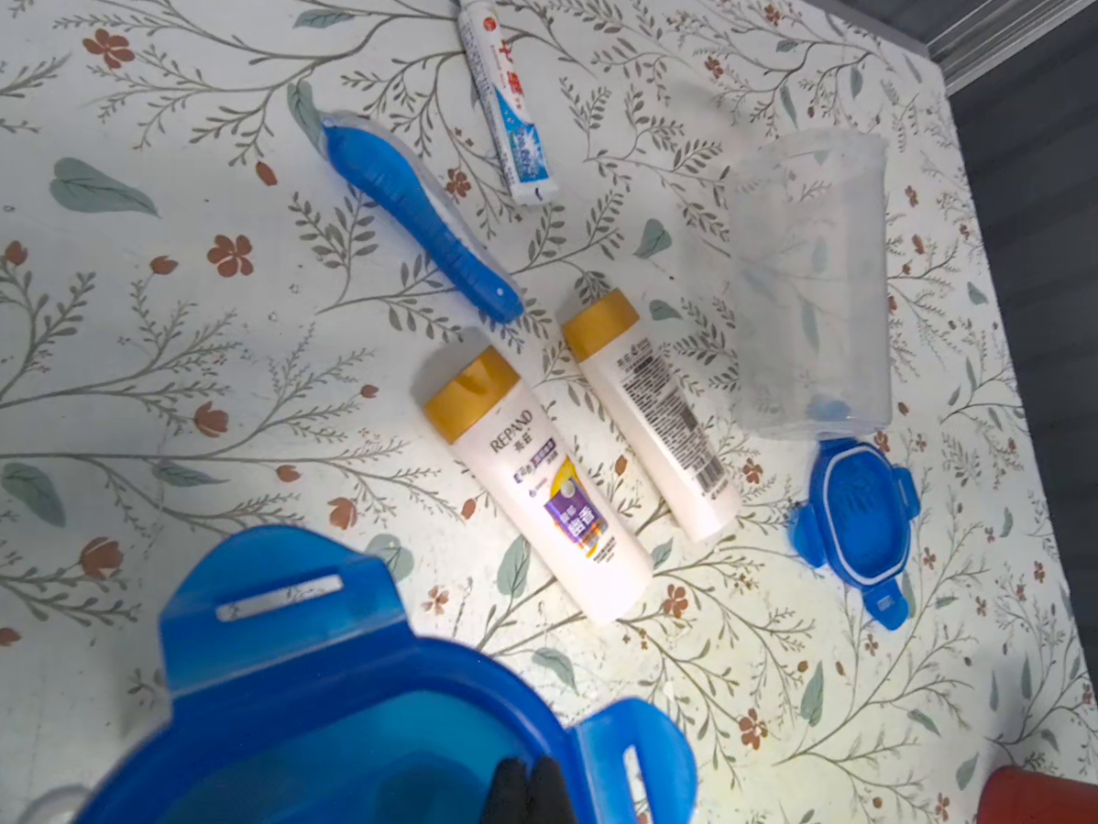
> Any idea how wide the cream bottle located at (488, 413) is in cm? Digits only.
3.4
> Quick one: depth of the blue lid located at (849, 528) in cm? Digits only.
37.2
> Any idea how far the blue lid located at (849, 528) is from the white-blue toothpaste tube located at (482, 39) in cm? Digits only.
32.5
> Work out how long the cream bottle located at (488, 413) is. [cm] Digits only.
11.7
